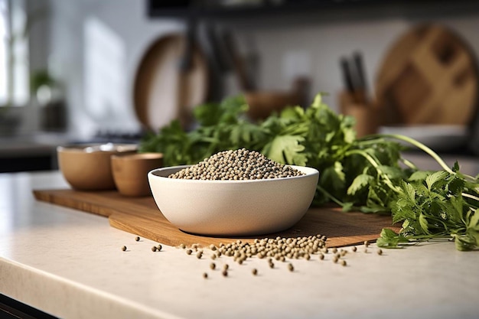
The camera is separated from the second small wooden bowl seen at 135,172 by 113.3 cm.
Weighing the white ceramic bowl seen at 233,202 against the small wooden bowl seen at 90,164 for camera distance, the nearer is the white ceramic bowl.
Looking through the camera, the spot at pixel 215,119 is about 120.0 cm away.
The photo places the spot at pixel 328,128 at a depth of 110.9 cm.
